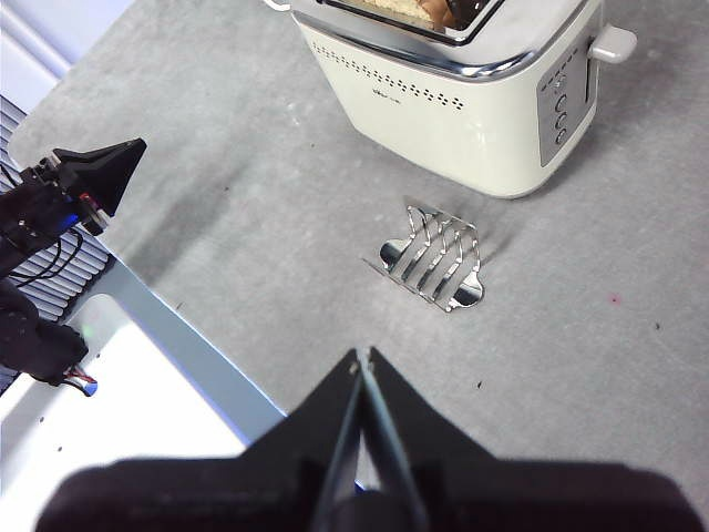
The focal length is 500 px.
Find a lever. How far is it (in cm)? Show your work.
Location: (612, 45)
Opposite edges: (595, 39), (632, 52)
Size in the image = √((632 − 595)² + (52 − 39)²) = 39 px
Actual size ≈ 2.7 cm
Distance from the camera = focal length × actual size / size in the image = 500 × 2.7 / 39 = 34.6 cm
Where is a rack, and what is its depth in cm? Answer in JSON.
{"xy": [434, 261], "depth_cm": 48.7}
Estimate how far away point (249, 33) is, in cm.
73.6
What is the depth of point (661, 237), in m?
0.42
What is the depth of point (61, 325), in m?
0.61
